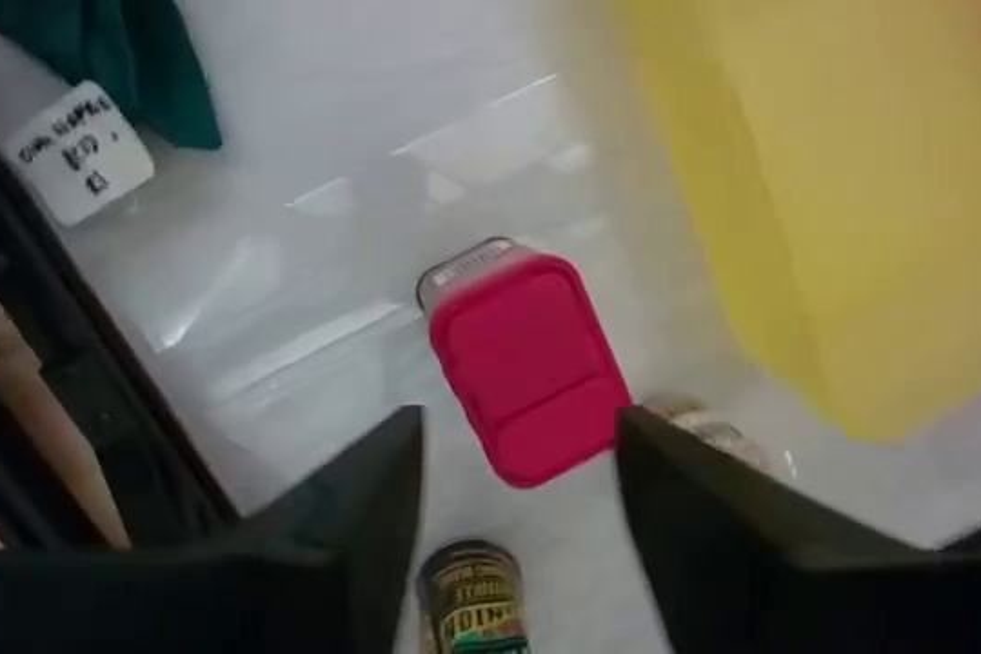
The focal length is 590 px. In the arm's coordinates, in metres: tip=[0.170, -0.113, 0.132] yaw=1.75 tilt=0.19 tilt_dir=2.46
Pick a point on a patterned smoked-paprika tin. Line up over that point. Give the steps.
Patterned smoked-paprika tin: at (471, 573)
Where the gripper would land: (483, 360)
Error right in the picture ≈ 0.004 m
Error up in the picture ≈ -0.112 m
Picture right, in the arm's axes = (cos(yaw), sin(yaw)) = (cos(1.75), sin(1.75)) = (-0.178, 0.984)
Picture up, in the arm's axes = (-sin(yaw), cos(yaw)) = (-0.984, -0.178)
Move = error right × picture right + error up × picture up = 0.004 × (-0.178, 0.984) + (-0.112) × (-0.984, -0.178) = (0.109, 0.024) m
Goal = tip + move = (0.170, -0.113) + (0.109, 0.024) = (0.279, -0.089) m
Length of the move = √(0.109² + 0.024²) = 0.112 m
Already lined up (within 0.02 m)? 0.112 ≥ 0.02, so no
